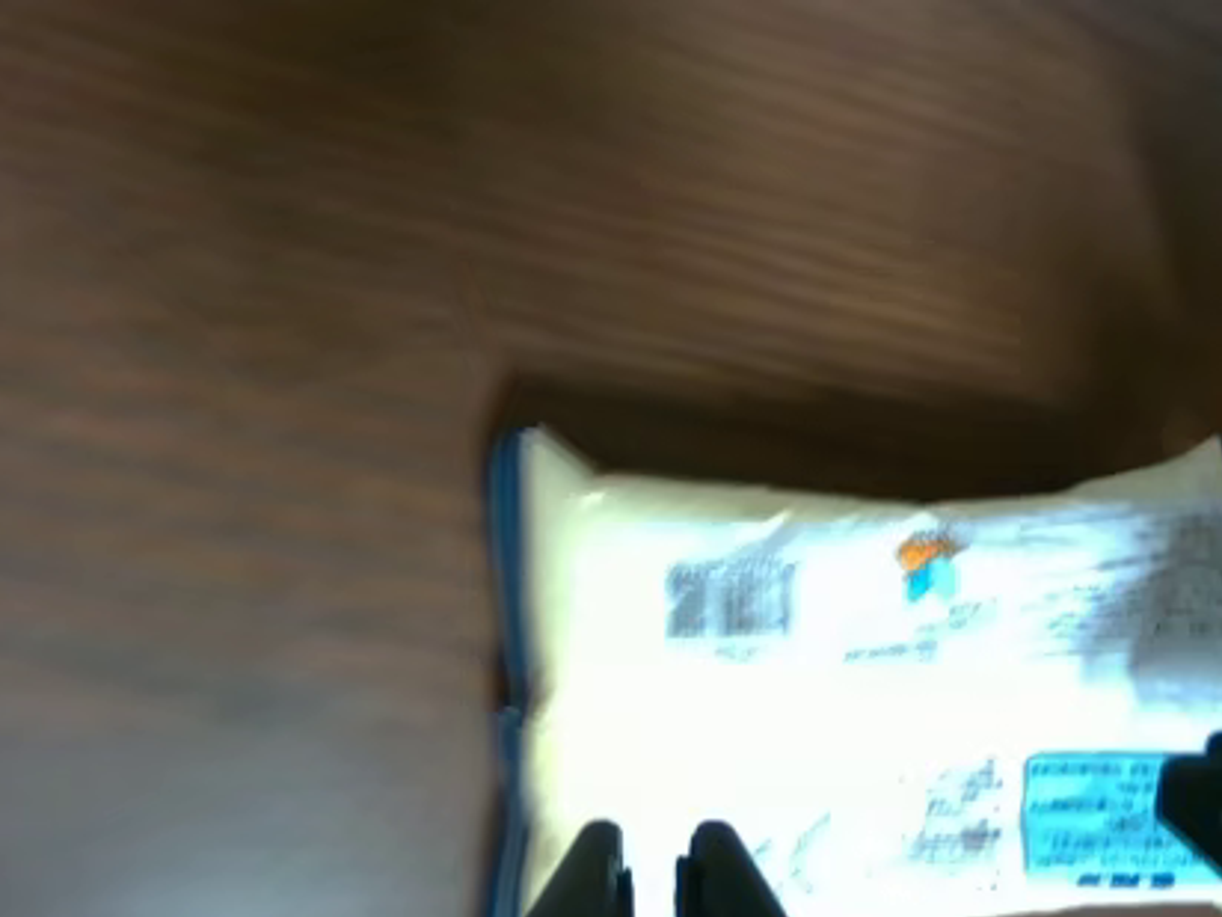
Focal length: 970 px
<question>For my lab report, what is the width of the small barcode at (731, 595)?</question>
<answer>Around 1.6 cm, I'd say.</answer>
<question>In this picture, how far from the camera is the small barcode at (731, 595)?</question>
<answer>Close to 20.0 cm.</answer>
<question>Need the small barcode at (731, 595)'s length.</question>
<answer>My estimate is 2.6 cm.</answer>
